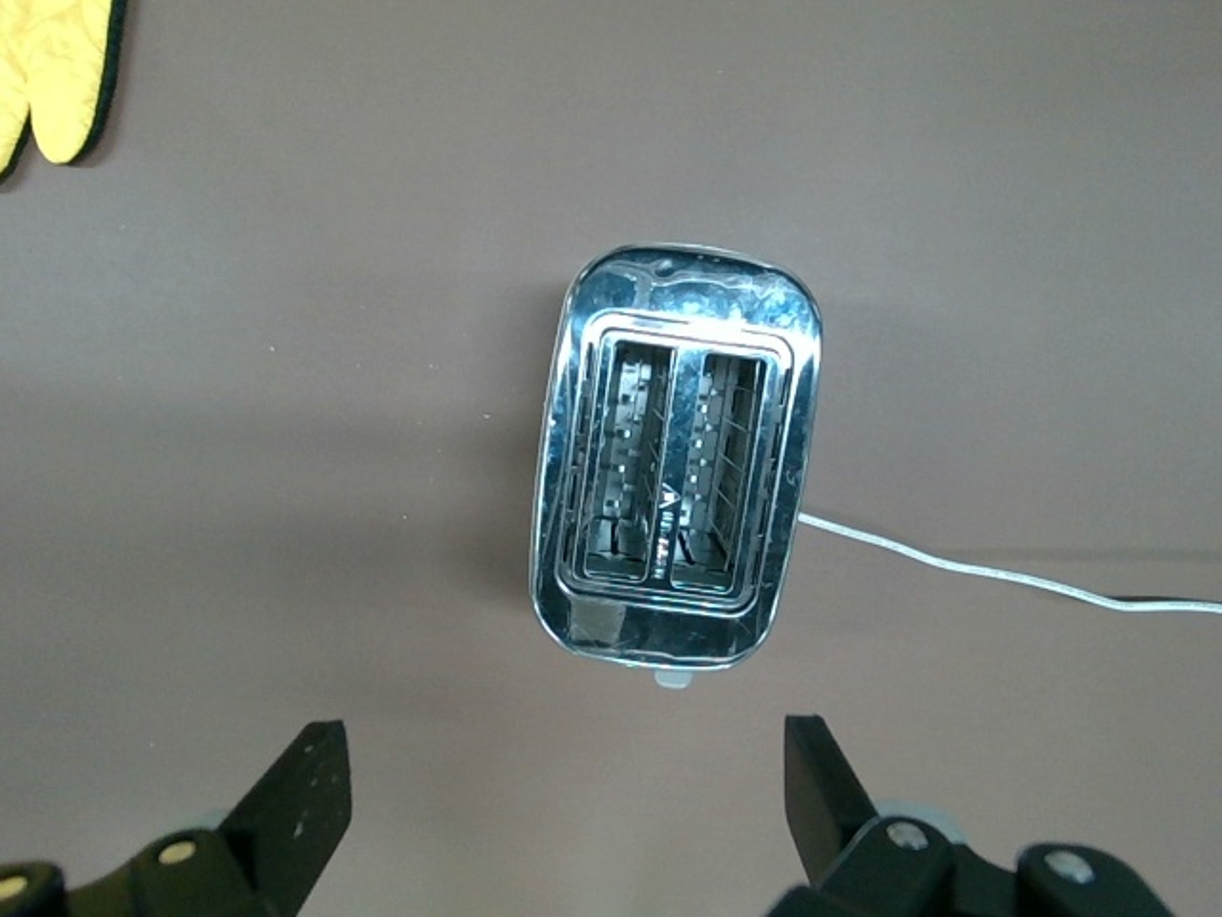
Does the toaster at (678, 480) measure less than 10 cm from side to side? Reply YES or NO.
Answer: NO
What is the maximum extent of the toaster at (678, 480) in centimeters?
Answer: Approximately 24.8 cm
